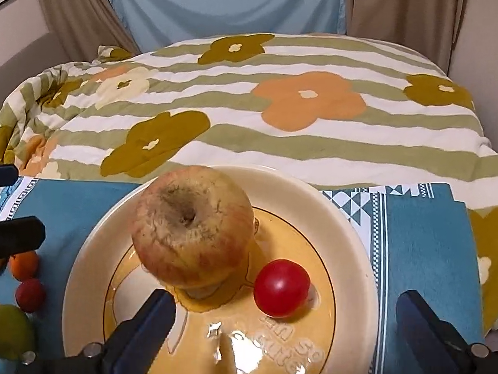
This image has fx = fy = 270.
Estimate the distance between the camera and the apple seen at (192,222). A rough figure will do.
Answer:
13 cm
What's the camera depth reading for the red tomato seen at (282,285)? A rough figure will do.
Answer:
14 cm
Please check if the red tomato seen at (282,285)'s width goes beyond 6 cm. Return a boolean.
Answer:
false
